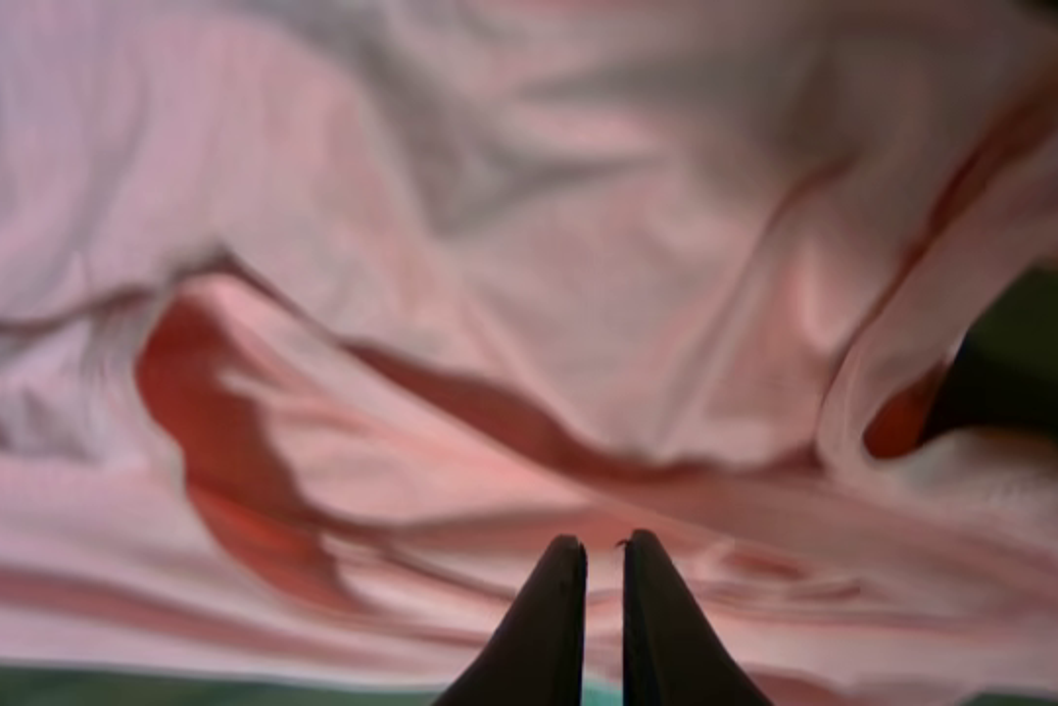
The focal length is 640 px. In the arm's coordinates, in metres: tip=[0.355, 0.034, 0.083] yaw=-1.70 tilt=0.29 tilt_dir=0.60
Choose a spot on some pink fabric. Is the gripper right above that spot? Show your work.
Pink fabric: pixel (477, 275)
Spot straight below the gripper: (666, 407)
Gap right in the picture: about -0.056 m
Gap up in the picture: about 0.035 m
Picture right, in the arm's axes = (cos(yaw), sin(yaw)) = (cos(-1.70), sin(-1.70)) = (-0.129, -0.992)
Picture up, in the arm's axes = (-sin(yaw), cos(yaw)) = (0.992, -0.129)
Move = gap right * picture right + gap up * picture up = -0.056 * (-0.129, -0.992) + 0.035 * (0.992, -0.129) = (0.042, 0.051) m
Goal = tip + move = (0.355, 0.034) + (0.042, 0.051) = (0.397, 0.085) m
Distance to move = sqrt(0.042^2 + 0.051^2) = 0.066 m
Lined up (within 0.02 m)? 0.066 >= 0.02, so no
